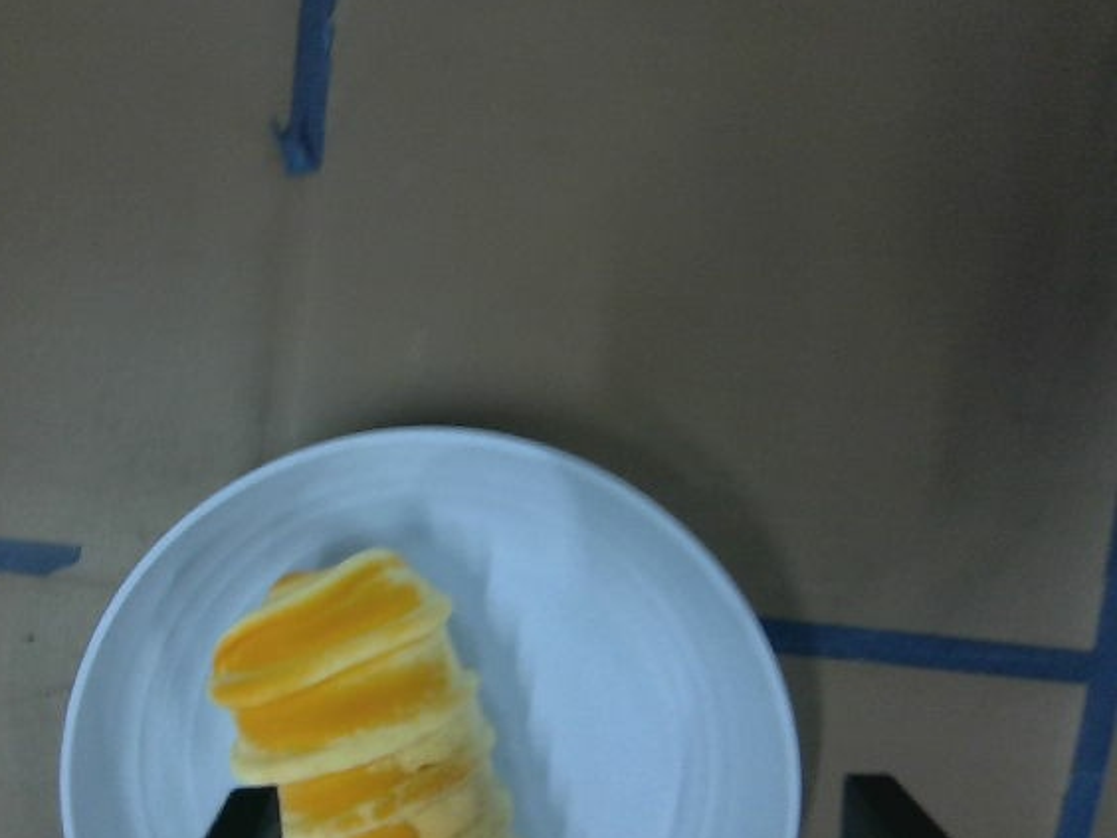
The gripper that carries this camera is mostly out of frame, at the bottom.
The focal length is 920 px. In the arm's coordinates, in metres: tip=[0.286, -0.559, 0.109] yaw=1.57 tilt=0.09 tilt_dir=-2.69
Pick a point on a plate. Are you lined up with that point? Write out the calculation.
Plate: pixel (638, 710)
Where the gripper would land: (544, 657)
Error right in the image ≈ 0.026 m
Error up in the image ≈ -0.016 m
Image right, in the arm's axes = (cos(yaw), sin(yaw)) = (cos(1.57), sin(1.57)) = (0.001, 1.000)
Image up, in the arm's axes = (-sin(yaw), cos(yaw)) = (-1.000, 0.001)
Move = error right × image right + error up × image up = 0.026 × (0.001, 1.000) + (-0.016) × (-1.000, 0.001) = (0.016, 0.026) m
Target = tip + move = (0.286, -0.559) + (0.016, 0.026) = (0.302, -0.533) m
Distance to move = √(0.016² + 0.026²) = 0.031 m
Lined up (within 0.02 m)? 0.031 ≥ 0.02, so no
